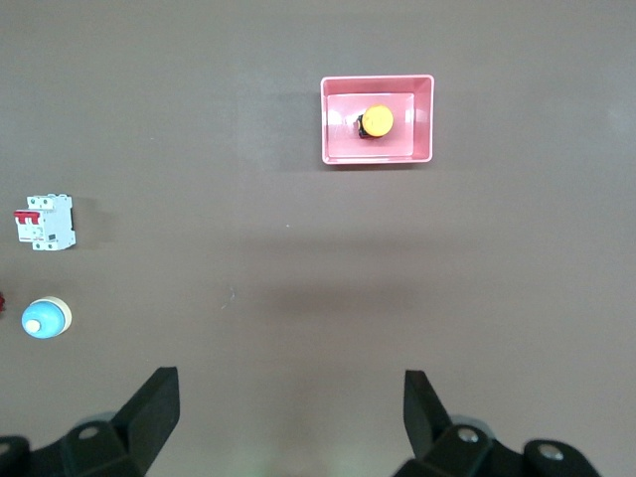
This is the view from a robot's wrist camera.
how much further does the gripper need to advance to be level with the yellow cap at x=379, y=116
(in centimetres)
34.1 cm
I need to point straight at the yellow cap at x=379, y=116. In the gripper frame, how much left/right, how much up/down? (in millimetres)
right: 88 mm / up: 177 mm
